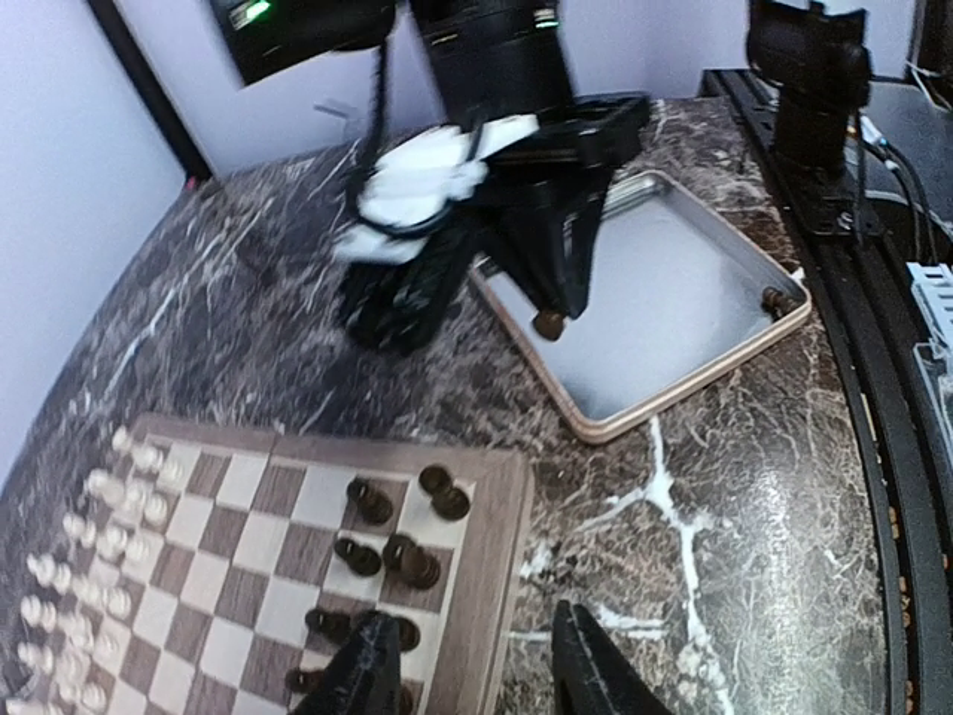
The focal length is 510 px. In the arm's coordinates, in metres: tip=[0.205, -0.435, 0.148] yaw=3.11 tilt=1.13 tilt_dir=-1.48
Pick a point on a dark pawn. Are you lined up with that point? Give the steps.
Dark pawn: pixel (362, 559)
Spot straight below the gripper: (554, 675)
Error right in the image: about -0.076 m
Error up in the image: about 0.050 m
Image right, in the arm's axes = (cos(yaw), sin(yaw)) = (cos(3.11), sin(3.11)) = (-1.000, 0.032)
Image up, in the arm's axes = (-sin(yaw), cos(yaw)) = (-0.032, -1.000)
Move = error right * image right + error up * image up = -0.076 * (-1.000, 0.032) + 0.050 * (-0.032, -1.000) = (0.074, -0.052) m
New position = tip + move = (0.205, -0.435) + (0.074, -0.052) = (0.279, -0.487) m
Length of the move = sqrt(0.074^2 + (-0.052)^2) = 0.090 m
Lined up (within 0.02 m)? 0.090 >= 0.02, so no
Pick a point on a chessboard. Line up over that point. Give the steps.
Chessboard: pixel (224, 581)
Spot straight below the gripper: (554, 675)
Error right in the image: about -0.161 m
Error up in the image: about 0.041 m
Image right, in the arm's axes = (cos(yaw), sin(yaw)) = (cos(3.11), sin(3.11)) = (-1.000, 0.032)
Image up, in the arm's axes = (-sin(yaw), cos(yaw)) = (-0.032, -1.000)
Move = error right * image right + error up * image up = -0.161 * (-1.000, 0.032) + 0.041 * (-0.032, -1.000) = (0.160, -0.046) m
New position = tip + move = (0.205, -0.435) + (0.160, -0.046) = (0.365, -0.481) m
Length of the move = sqrt(0.160^2 + (-0.046)^2) = 0.166 m
Lined up already (within 0.02 m)? 0.166 >= 0.02, so no
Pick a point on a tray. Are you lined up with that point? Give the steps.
Tray: pixel (676, 316)
Spot straight below the gripper: (554, 675)
Error right in the image: about 0.095 m
Error up in the image: about 0.188 m
Image right, in the arm's axes = (cos(yaw), sin(yaw)) = (cos(3.11), sin(3.11)) = (-1.000, 0.032)
Image up, in the arm's axes = (-sin(yaw), cos(yaw)) = (-0.032, -1.000)
Move = error right * image right + error up * image up = 0.095 * (-1.000, 0.032) + 0.188 * (-0.032, -1.000) = (-0.101, -0.185) m
New position = tip + move = (0.205, -0.435) + (-0.101, -0.185) = (0.104, -0.620) m
Length of the move = sqrt((-0.101)^2 + (-0.185)^2) = 0.211 m
Lined up (within 0.02 m)? 0.211 >= 0.02, so no
